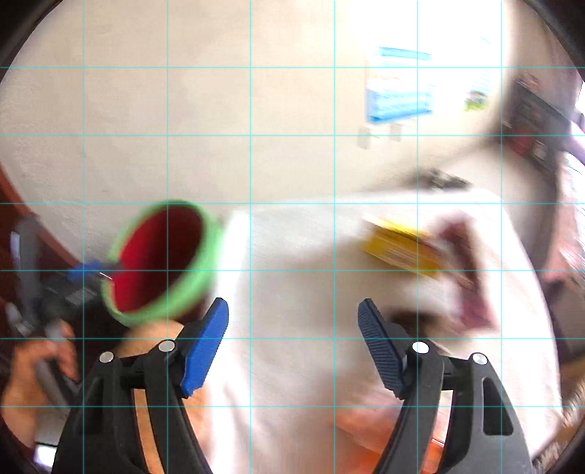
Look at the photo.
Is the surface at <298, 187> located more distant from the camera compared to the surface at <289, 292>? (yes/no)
yes
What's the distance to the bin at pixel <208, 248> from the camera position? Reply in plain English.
Somewhere near 12.0in.
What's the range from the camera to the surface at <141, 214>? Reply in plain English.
It's roughly 14.7in from the lens.
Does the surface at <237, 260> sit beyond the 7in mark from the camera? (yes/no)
yes
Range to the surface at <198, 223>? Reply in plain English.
Close to 14.7in.
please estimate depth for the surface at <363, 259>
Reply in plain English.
Looks like 11.9in.
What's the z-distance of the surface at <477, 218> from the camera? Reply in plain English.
Roughly 12.3in from the viewpoint.
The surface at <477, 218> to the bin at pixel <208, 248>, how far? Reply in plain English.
The distance is about 18.4in.
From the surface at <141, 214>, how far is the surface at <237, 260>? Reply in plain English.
approx 9.5in
